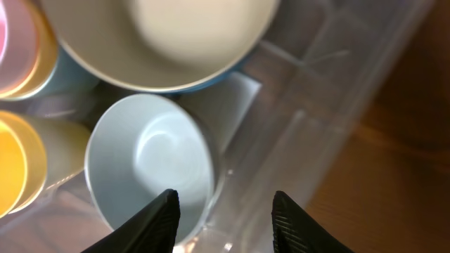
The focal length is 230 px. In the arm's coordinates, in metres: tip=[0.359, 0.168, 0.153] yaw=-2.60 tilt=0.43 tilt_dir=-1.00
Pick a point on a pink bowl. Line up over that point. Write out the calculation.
Pink bowl: pixel (19, 41)
Going straight down, the gripper lands at: (225, 156)
Error right in the image ~ -0.125 m
Error up in the image ~ 0.086 m
Image right, in the arm's axes = (cos(yaw), sin(yaw)) = (cos(-2.60), sin(-2.60)) = (-0.857, -0.516)
Image up, in the arm's axes = (-sin(yaw), cos(yaw)) = (0.516, -0.857)
Move = error right * image right + error up * image up = -0.125 * (-0.857, -0.516) + 0.086 * (0.516, -0.857) = (0.152, -0.009) m
Goal = tip + move = (0.359, 0.168) + (0.152, -0.009) = (0.511, 0.159) m
Length of the move = sqrt(0.152**2 + (-0.009)**2) = 0.152 m
Lined up before the move (within 0.02 m)? 0.152 >= 0.02, so no
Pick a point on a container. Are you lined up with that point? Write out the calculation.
Container: pixel (318, 67)
Going straight down, the gripper lands at: (225, 156)
Error right in the image ~ 0.101 m
Error up in the image ~ 0.099 m
Image right, in the arm's axes = (cos(yaw), sin(yaw)) = (cos(-2.60), sin(-2.60)) = (-0.857, -0.516)
Image up, in the arm's axes = (-sin(yaw), cos(yaw)) = (0.516, -0.857)
Move = error right * image right + error up * image up = 0.101 * (-0.857, -0.516) + 0.099 * (0.516, -0.857) = (-0.035, -0.137) m
Goal = tip + move = (0.359, 0.168) + (-0.035, -0.137) = (0.324, 0.031) m
Length of the move = sqrt((-0.035)**2 + (-0.137)**2) = 0.141 m
Lined up (within 0.02 m)? 0.141 >= 0.02, so no
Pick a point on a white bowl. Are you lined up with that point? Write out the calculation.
White bowl: pixel (149, 157)
Going straight down, the gripper lands at: (225, 156)
Error right in the image ~ -0.076 m
Error up in the image ~ 0.003 m
Image right, in the arm's axes = (cos(yaw), sin(yaw)) = (cos(-2.60), sin(-2.60)) = (-0.857, -0.516)
Image up, in the arm's axes = (-sin(yaw), cos(yaw)) = (0.516, -0.857)
Move = error right * image right + error up * image up = -0.076 * (-0.857, -0.516) + 0.003 * (0.516, -0.857) = (0.067, 0.037) m
Goal = tip + move = (0.359, 0.168) + (0.067, 0.037) = (0.426, 0.205) m
Length of the move = sqrt(0.067**2 + 0.037**2) = 0.077 m
Lined up (within 0.02 m)? 0.077 >= 0.02, so no
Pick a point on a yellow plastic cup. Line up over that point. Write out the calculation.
Yellow plastic cup: pixel (22, 150)
Going straight down, the gripper lands at: (225, 156)
Error right in the image ~ -0.135 m
Error up in the image ~ 0.017 m
Image right, in the arm's axes = (cos(yaw), sin(yaw)) = (cos(-2.60), sin(-2.60)) = (-0.857, -0.516)
Image up, in the arm's axes = (-sin(yaw), cos(yaw)) = (0.516, -0.857)
Move = error right * image right + error up * image up = -0.135 * (-0.857, -0.516) + 0.017 * (0.516, -0.857) = (0.124, 0.055) m
Goal = tip + move = (0.359, 0.168) + (0.124, 0.055) = (0.483, 0.223) m
Length of the move = sqrt(0.124**2 + 0.055**2) = 0.136 m
Lined up before the move (within 0.02 m)? 0.136 >= 0.02, so no
